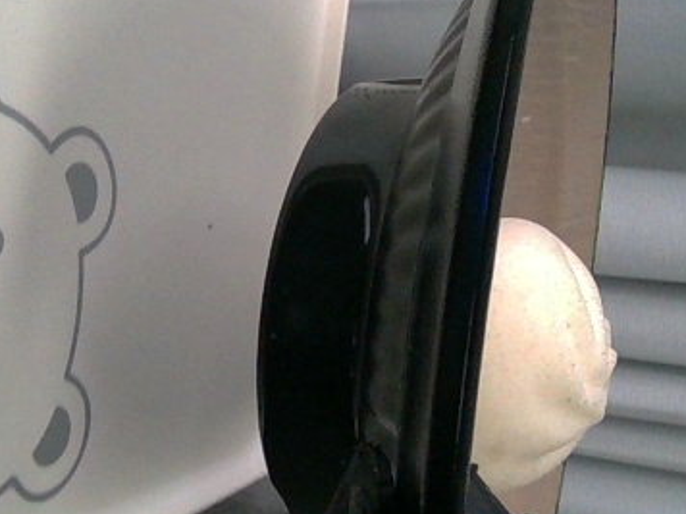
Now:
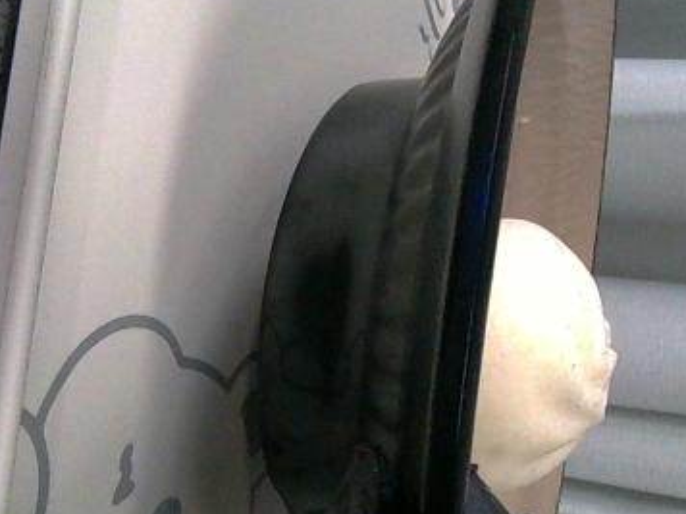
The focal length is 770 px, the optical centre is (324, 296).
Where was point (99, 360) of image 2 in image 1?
out of view
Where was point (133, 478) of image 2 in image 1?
out of view
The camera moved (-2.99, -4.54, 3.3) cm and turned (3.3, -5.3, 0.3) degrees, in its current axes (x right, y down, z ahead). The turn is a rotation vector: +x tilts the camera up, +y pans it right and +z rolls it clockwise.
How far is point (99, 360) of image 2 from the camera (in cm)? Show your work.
Same point in image 1: out of view, so can't triangulate
Depth by eye ≈ 12.5 cm
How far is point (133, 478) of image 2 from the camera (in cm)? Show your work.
Same point in image 1: out of view, so can't triangulate
Depth by eye ≈ 13.7 cm
